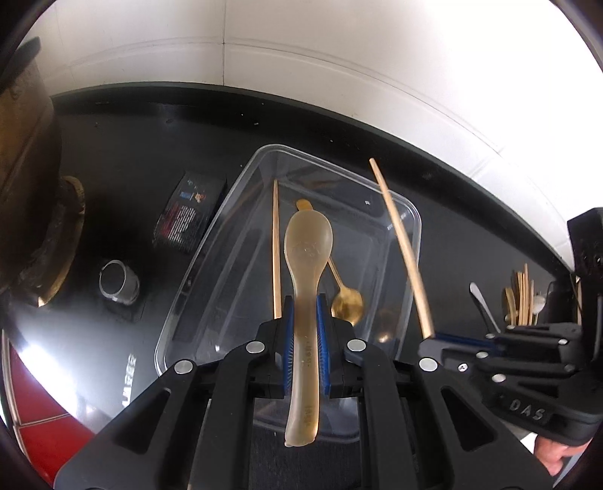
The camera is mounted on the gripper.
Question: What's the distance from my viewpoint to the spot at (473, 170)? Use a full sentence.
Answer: The camera is separated from the spot at (473, 170) by 29.3 cm.

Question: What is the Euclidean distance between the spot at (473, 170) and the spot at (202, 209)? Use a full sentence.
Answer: Taking depth into account, the spot at (473, 170) and the spot at (202, 209) are 40.7 cm apart.

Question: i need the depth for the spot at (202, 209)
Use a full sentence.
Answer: From the viewpoint of this photo, the spot at (202, 209) is 23.1 cm away.

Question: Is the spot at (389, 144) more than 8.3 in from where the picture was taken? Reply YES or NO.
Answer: YES

